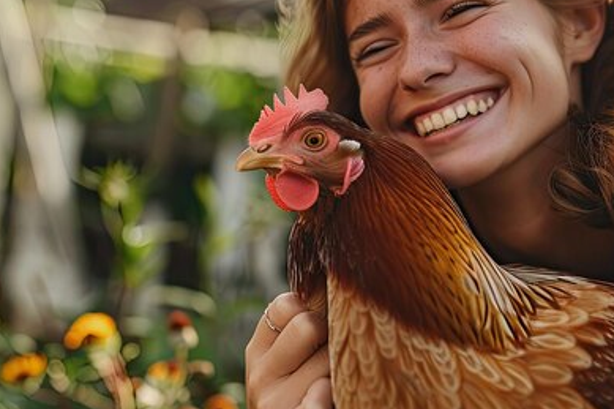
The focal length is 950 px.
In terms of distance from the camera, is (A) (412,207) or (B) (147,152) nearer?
(A) (412,207)

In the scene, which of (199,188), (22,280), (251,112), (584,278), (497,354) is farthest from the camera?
(251,112)

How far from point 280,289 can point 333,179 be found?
2.64 meters

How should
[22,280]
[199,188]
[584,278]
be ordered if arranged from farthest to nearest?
1. [22,280]
2. [199,188]
3. [584,278]

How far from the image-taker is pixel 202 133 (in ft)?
18.2

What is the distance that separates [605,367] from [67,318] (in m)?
2.80

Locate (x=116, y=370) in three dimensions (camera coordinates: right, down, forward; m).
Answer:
(-0.50, 0.44, 2.52)

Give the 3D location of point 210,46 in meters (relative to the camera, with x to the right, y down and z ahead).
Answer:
(-0.62, -1.02, 6.09)

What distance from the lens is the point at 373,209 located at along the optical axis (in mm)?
1243

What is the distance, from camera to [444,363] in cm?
118

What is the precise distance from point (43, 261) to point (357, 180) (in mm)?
3412

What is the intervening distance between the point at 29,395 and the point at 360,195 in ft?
6.25

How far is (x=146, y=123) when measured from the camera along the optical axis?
5787 millimetres

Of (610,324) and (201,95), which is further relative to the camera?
(201,95)

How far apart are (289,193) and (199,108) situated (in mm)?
4289

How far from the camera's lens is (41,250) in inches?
173

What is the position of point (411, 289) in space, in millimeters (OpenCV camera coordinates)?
(134, 109, 1213)

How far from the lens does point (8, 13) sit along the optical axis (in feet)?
15.0

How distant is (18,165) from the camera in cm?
452

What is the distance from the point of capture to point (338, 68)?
1.76 metres

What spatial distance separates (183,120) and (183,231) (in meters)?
1.81

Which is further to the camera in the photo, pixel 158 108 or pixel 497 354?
pixel 158 108

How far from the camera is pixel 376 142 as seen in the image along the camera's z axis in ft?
4.20
